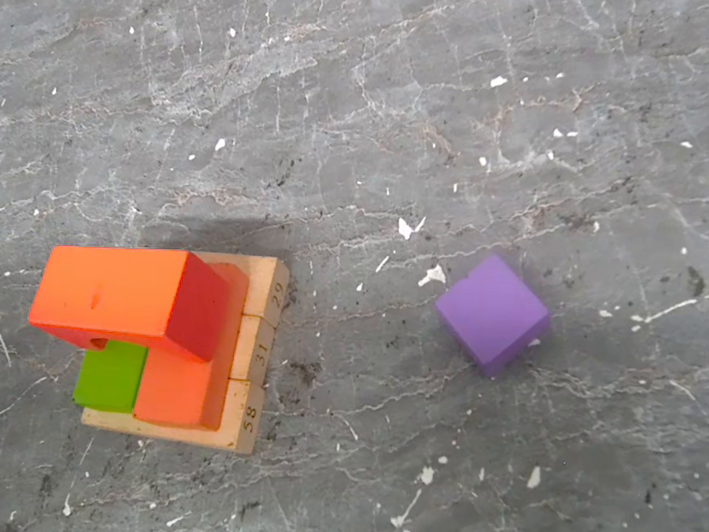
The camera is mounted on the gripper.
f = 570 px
Q: Counting items across the picture from one side, which side, left or right, should you count from for the purple cube at pixel (491, 309) to be counted before the orange bar at pixel (148, 298)?
A: right
Q: If you read the photo like a line of Hebrew text, does the orange bar at pixel (148, 298) come before or after the middle?
A: after
Q: Because of the purple cube at pixel (491, 309), which side of the frame is the risky lane, right or left?
A: right
